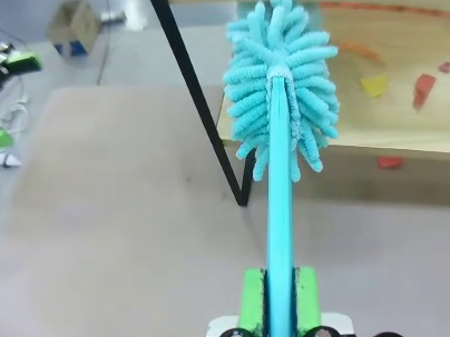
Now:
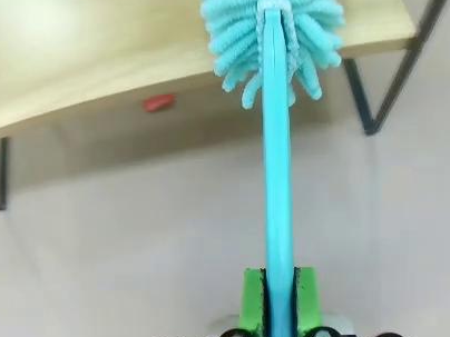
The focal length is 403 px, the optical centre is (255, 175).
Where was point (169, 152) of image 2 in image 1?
[393, 202]
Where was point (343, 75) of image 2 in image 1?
out of view
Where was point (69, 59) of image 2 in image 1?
[396, 119]
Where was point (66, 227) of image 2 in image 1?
[301, 235]
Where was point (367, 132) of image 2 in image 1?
out of view
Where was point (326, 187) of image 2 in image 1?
out of view
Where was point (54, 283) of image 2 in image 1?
hidden
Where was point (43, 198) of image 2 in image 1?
hidden
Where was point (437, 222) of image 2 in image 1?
out of view
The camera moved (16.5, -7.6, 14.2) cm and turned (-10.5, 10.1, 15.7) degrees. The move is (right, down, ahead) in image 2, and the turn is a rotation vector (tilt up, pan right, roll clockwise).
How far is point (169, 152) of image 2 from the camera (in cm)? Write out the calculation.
Same point in image 1: (393, 202)
Lens distortion: too large to triangulate
Estimated depth ≈ 38.7 cm
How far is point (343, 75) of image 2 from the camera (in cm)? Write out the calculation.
Same point in image 1: out of view, so can't triangulate
Estimated depth ≈ 39.7 cm
